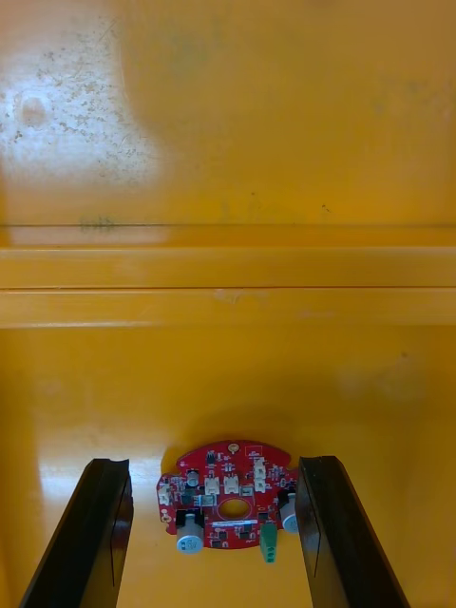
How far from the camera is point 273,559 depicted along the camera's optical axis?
0.228m

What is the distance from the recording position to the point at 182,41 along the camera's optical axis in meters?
0.175

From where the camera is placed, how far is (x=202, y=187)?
0.628 feet

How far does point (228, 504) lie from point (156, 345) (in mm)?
111

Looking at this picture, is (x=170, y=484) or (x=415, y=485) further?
(x=415, y=485)

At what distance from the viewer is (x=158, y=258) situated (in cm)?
13.5

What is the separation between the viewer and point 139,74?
0.585ft

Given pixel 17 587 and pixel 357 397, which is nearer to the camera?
pixel 357 397

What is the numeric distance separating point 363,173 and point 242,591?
0.279 meters

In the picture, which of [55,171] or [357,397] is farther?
[357,397]

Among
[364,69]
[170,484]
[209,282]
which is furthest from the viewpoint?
[170,484]

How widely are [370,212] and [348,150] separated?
0.034 meters

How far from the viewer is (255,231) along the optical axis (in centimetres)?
19.4

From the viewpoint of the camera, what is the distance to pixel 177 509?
223 millimetres

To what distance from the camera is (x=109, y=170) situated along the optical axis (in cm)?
18.8

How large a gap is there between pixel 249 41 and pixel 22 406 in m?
0.229

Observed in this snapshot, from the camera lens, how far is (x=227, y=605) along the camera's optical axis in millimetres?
255

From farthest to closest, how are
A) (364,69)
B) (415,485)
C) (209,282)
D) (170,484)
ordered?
(415,485) → (170,484) → (364,69) → (209,282)

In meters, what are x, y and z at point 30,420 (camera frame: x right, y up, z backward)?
(-0.110, -0.074, -0.217)

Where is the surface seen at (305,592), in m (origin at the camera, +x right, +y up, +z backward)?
(0.059, -0.204, -0.253)

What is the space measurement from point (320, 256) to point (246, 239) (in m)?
0.036

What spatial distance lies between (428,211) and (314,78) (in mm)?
91

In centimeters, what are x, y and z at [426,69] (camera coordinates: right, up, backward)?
(10.2, 11.1, -18.1)
